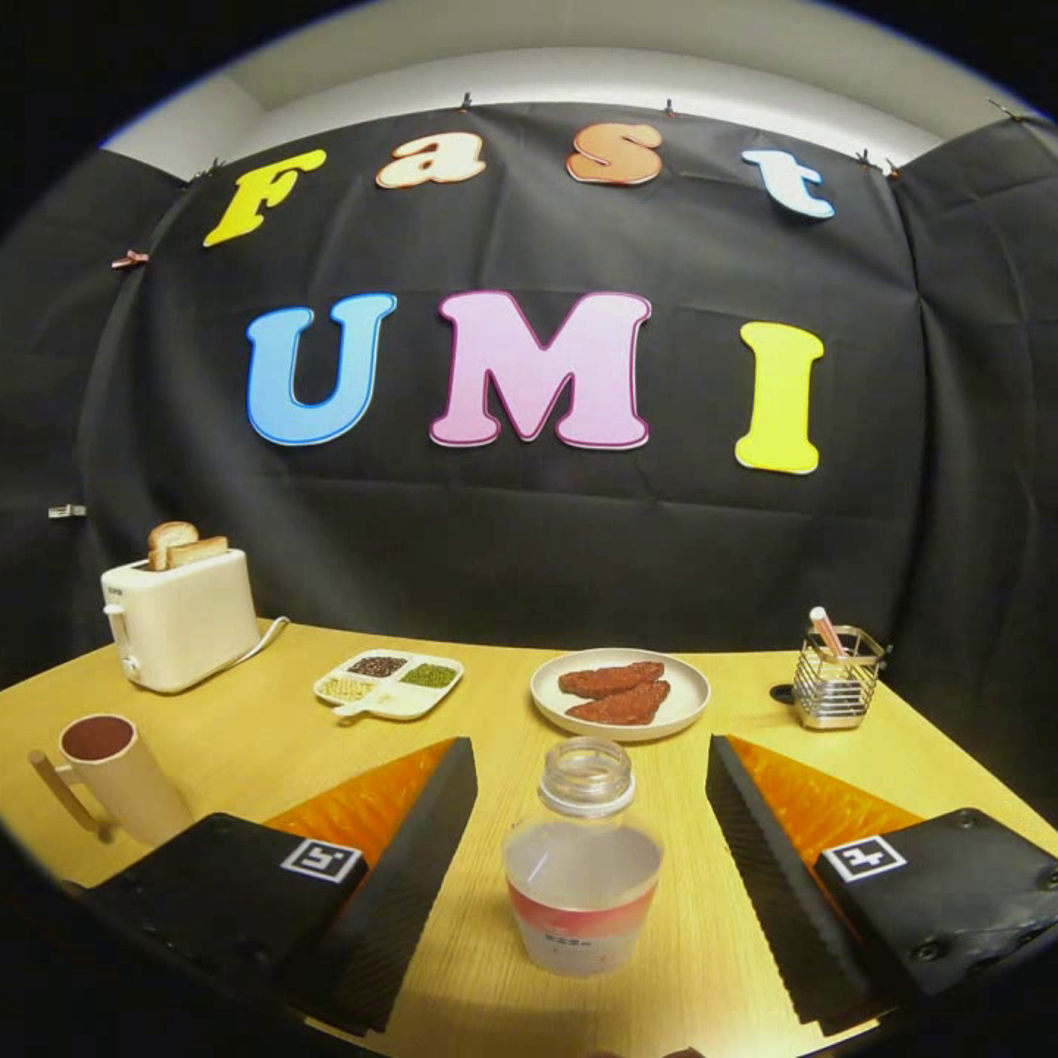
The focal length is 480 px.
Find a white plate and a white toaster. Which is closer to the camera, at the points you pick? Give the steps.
White plate: pixel (684, 703), depth ≈ 48.0 cm
White toaster: pixel (194, 614), depth ≈ 42.0 cm
Compare the depths: 42.0 < 48.0
Closer: white toaster
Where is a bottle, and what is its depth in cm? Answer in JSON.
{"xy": [579, 850], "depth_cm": 12.6}
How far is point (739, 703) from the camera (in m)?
0.50
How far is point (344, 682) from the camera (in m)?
0.47
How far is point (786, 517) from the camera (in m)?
0.75
